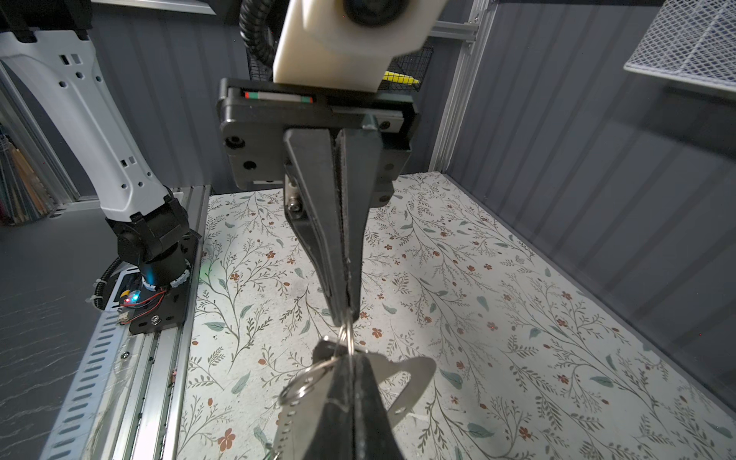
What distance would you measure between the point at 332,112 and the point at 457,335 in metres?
0.41

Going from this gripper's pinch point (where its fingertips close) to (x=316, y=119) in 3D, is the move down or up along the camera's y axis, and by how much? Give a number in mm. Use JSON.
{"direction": "up", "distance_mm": 96}

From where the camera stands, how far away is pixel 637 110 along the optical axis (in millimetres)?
439

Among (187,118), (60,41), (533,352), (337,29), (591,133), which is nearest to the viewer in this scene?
(337,29)

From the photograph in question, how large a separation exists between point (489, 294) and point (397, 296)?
0.592 ft

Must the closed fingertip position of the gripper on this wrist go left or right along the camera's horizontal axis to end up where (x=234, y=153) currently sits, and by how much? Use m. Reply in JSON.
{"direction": "left", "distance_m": 0.055}

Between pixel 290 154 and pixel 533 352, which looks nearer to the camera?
pixel 290 154

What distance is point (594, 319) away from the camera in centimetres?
46.8

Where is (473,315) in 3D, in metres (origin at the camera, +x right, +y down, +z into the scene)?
(0.210, 0.152, 0.454)

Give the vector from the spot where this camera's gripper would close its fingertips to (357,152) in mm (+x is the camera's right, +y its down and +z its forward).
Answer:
(2, -81, 26)

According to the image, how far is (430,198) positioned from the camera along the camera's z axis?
74.5cm

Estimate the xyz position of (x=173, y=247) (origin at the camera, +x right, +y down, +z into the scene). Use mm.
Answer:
(-297, 37, 426)

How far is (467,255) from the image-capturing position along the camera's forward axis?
0.57 m

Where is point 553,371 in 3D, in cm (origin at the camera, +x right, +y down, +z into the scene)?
(30.1, 20.9, 39.0)

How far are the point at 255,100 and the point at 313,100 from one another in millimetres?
27

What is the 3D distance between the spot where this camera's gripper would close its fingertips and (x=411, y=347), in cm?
34.6

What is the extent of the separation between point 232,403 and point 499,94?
2.742 ft

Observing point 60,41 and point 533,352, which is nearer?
point 60,41

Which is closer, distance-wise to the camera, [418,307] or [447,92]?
[418,307]

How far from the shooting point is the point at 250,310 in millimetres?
426

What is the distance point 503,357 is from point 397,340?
165 mm

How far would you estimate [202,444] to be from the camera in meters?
0.29

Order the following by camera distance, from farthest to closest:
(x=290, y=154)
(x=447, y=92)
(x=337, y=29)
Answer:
(x=447, y=92) > (x=290, y=154) > (x=337, y=29)

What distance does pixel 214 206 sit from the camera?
635 mm

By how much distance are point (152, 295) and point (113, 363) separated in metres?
0.10

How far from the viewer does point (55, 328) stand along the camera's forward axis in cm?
37.7

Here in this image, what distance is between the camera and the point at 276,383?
1.138 ft
